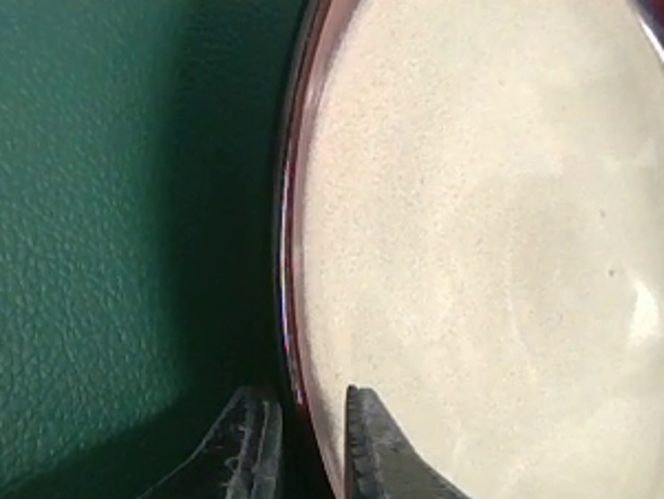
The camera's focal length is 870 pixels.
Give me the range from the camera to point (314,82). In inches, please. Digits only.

5.6

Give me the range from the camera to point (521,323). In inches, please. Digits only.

7.8

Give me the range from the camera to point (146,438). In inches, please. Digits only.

5.2

